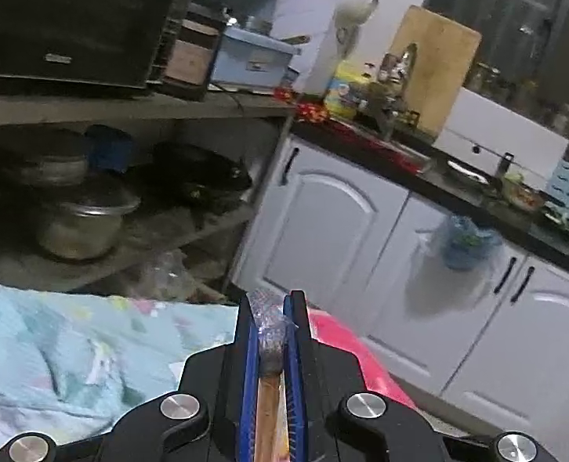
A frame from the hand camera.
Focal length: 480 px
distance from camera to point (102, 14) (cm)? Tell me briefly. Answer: The camera sees point (102, 14) at a depth of 61.8 cm.
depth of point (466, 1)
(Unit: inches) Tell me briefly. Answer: Along the camera's viewing axis, point (466, 1) is 72.2 in out.
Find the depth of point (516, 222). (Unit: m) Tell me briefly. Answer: Relative to the camera, point (516, 222) sits at a depth of 1.354 m.
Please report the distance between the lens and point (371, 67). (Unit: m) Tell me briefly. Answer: The camera is separated from point (371, 67) by 1.848 m.
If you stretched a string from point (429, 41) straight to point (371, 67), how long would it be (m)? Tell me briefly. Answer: distance from point (429, 41) to point (371, 67) is roughly 0.260 m
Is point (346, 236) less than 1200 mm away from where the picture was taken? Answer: no
